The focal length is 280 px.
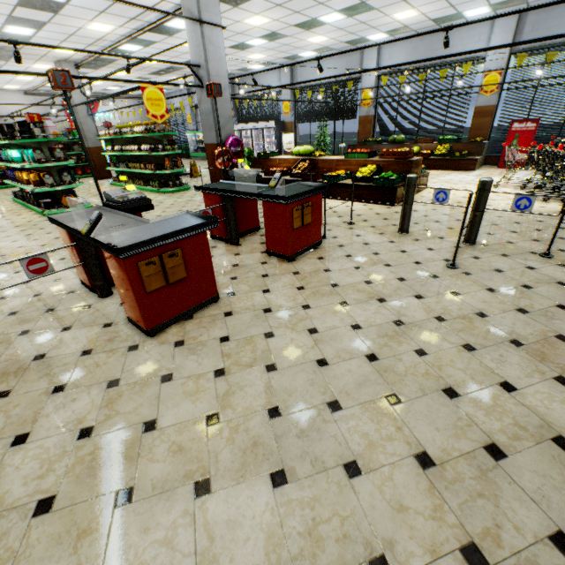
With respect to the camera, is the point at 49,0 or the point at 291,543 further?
the point at 49,0

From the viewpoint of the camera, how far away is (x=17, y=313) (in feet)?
11.3

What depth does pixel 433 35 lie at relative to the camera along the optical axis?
38.1ft

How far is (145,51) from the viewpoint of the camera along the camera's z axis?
1189 centimetres

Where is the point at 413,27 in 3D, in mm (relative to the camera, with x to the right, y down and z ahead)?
(5065, -9840, 10914)

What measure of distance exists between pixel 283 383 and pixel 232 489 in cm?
81

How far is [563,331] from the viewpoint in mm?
2645

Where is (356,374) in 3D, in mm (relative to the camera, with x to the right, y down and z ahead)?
(604, 756, 2316)

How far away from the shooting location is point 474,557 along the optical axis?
1.31m

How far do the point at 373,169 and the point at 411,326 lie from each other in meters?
5.79

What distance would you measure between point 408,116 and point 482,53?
5039cm

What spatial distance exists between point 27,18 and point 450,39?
14608 millimetres

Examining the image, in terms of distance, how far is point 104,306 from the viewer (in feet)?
11.4

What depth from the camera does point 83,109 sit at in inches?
529

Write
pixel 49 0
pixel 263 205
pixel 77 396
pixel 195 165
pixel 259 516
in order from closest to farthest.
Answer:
pixel 259 516, pixel 77 396, pixel 263 205, pixel 49 0, pixel 195 165

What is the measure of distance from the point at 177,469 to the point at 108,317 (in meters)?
2.18

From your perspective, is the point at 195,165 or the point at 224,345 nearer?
the point at 224,345

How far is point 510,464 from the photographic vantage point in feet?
5.43

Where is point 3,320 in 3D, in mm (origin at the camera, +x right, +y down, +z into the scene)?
(-3298, 443, 3334)

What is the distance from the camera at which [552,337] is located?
2.58 meters

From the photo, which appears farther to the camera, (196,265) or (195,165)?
(195,165)

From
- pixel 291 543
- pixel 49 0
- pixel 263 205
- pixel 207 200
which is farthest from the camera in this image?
pixel 49 0

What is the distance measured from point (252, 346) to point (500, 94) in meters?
14.6
